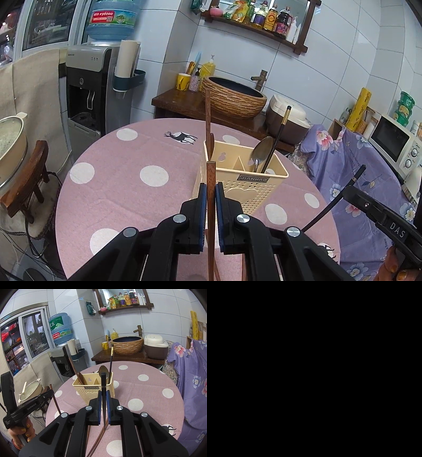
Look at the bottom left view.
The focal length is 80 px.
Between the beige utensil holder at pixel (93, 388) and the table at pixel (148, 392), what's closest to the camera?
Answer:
beige utensil holder
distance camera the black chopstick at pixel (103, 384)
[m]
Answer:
0.119
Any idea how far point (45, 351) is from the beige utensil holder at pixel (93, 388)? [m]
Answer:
1.027
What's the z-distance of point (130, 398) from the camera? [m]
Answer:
0.342
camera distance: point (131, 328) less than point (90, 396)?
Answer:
No.
